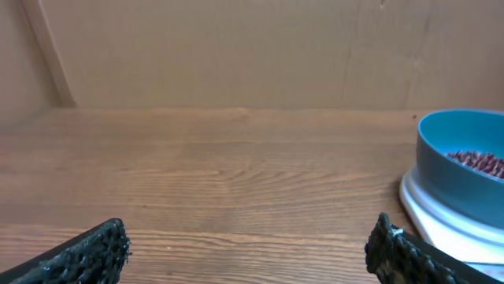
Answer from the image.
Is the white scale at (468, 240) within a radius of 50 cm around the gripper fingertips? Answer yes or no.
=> Yes.
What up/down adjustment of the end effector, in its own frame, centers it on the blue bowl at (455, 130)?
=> 6.3 cm down.
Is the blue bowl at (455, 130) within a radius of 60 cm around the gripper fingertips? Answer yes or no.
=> Yes.
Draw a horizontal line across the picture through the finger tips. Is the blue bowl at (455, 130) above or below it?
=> Above.
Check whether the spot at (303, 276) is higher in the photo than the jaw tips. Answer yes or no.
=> No.
